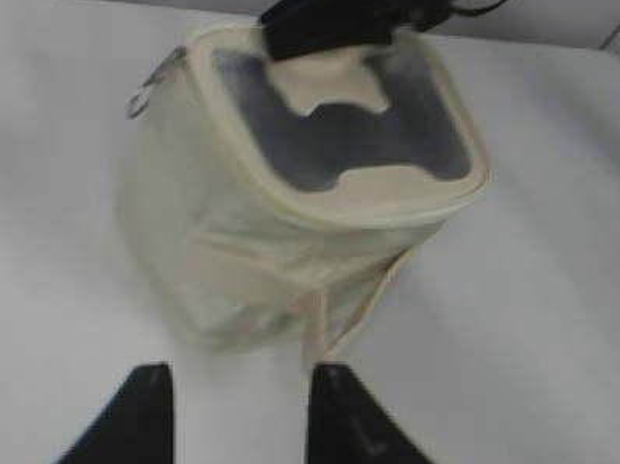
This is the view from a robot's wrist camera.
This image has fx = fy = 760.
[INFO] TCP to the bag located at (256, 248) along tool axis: 27 cm.
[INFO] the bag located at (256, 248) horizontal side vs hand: Right.
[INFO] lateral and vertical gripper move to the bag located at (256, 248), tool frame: 1 cm right, 9 cm down.
